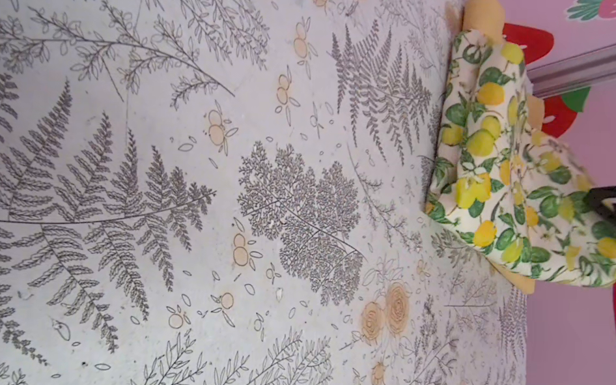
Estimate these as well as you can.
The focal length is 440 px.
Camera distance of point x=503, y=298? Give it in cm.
about 57 cm
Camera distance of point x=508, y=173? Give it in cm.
about 44 cm
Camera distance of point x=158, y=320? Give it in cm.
about 18 cm
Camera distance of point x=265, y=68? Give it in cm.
about 26 cm
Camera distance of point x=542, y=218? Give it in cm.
about 47 cm
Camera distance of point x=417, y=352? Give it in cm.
about 38 cm
